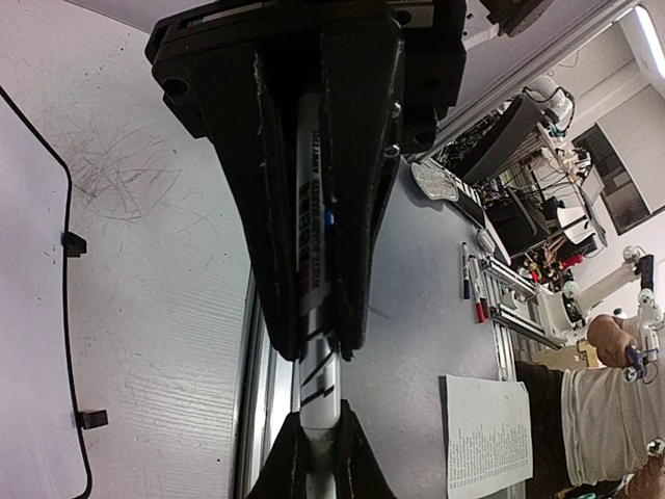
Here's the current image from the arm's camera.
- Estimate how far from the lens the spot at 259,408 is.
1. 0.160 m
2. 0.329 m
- 2
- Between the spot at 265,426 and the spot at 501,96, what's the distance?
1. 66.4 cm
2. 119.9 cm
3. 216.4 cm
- 1
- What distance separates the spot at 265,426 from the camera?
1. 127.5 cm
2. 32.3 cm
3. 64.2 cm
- 2
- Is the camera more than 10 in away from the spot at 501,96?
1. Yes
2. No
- 1
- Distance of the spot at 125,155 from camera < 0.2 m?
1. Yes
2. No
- 2
